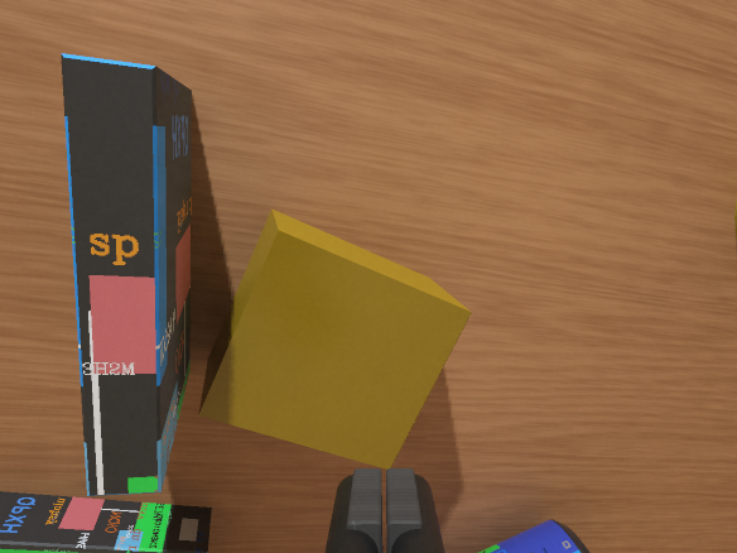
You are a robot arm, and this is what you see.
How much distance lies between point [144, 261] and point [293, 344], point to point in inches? 2.5 in
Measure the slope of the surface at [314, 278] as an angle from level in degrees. 0°
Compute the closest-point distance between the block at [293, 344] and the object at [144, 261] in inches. 0.3 in
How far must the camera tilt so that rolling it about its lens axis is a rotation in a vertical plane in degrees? 71°
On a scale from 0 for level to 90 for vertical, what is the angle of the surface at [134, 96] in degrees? 0°
